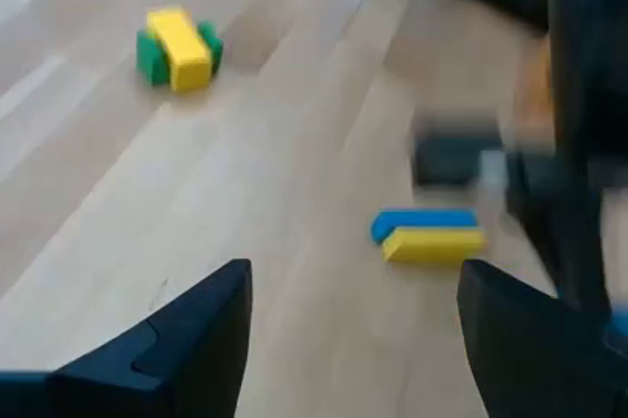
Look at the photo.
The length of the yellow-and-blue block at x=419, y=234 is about 3.3 inches.
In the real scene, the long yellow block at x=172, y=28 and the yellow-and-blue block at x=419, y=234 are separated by 9.7 inches, point to point.
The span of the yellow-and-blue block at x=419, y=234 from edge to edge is 1.5 inches.
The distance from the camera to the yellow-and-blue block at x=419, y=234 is 13.9 inches.
